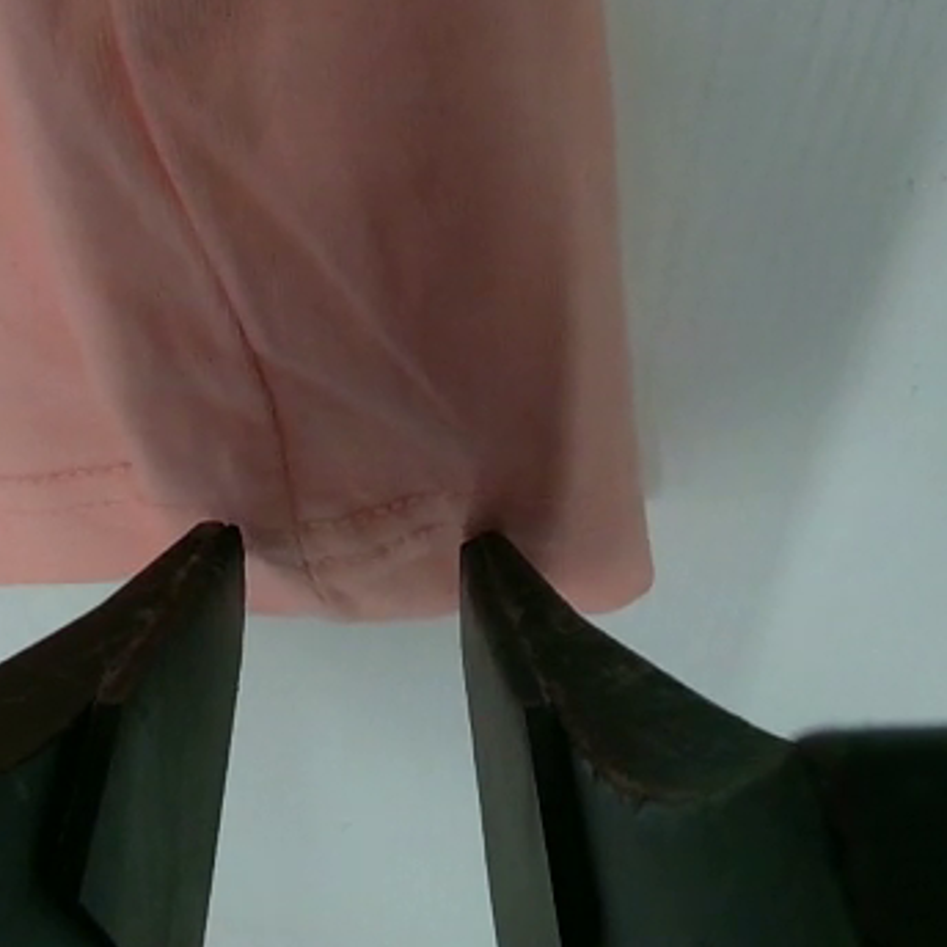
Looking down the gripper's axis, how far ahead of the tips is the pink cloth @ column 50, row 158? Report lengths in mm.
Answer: Looks like 17 millimeters.
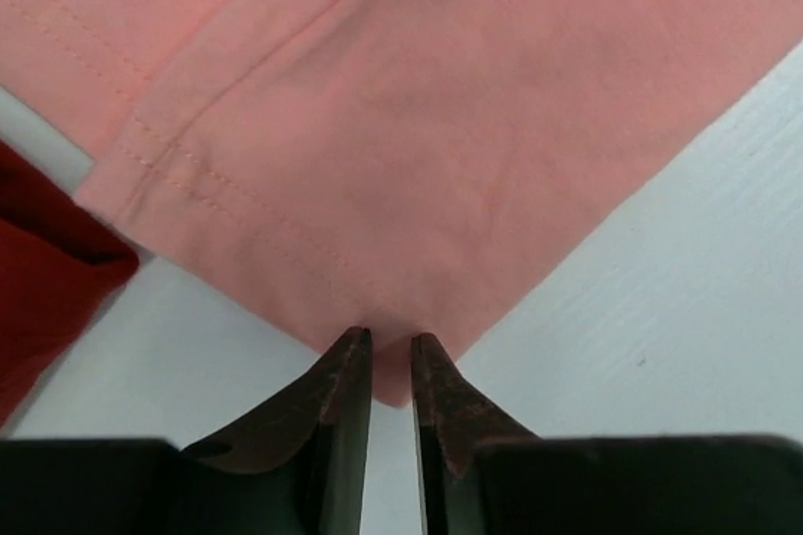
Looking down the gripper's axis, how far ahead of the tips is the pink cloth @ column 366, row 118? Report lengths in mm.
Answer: Looks like 31 millimeters.
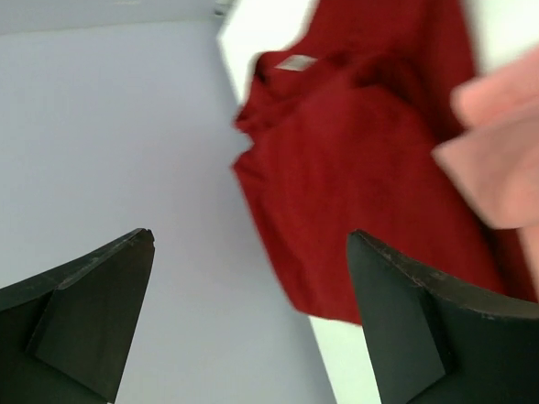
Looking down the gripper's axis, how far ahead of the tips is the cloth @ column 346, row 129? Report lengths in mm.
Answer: Looks like 92 millimeters.
